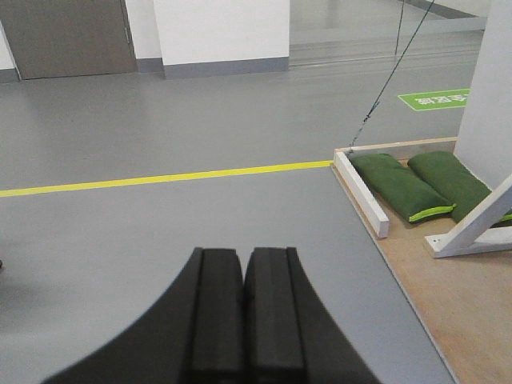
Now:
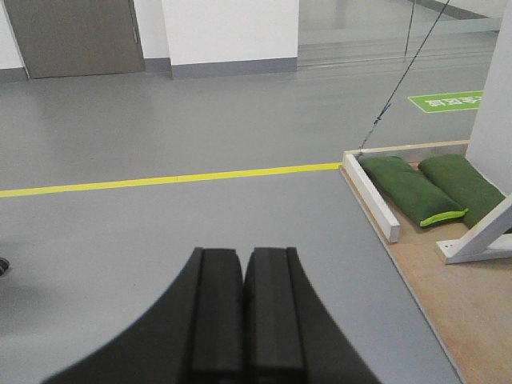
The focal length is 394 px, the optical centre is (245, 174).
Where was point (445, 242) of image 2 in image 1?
[433, 237]
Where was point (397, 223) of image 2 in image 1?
[386, 219]
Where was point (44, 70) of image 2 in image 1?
[36, 71]
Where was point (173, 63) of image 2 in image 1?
[165, 63]
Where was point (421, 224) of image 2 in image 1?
[410, 219]
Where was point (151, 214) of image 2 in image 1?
[145, 212]
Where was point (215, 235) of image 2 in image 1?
[209, 233]
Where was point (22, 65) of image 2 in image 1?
[14, 66]
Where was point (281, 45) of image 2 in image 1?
[272, 44]
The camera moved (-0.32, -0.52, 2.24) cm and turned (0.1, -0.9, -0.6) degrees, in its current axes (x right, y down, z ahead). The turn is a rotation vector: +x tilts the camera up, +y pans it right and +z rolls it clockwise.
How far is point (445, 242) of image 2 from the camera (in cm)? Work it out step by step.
Same point in image 1: (433, 237)
Lens distortion: small
Without the rotation = (433, 237) rotated by (-0.1, 0.9, 0.6) degrees = (440, 240)
Disparity in x = 440 - 445 = -5 px, too small to triangulate
Depth ≈ 130.8 cm
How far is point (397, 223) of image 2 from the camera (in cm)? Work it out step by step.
Same point in image 1: (386, 219)
Lens distortion: small
Without the rotation = (386, 219) rotated by (-0.1, 0.9, 0.6) degrees = (393, 221)
Disparity in x = 393 - 397 = -4 px, too small to triangulate
Depth ≈ 133.2 cm
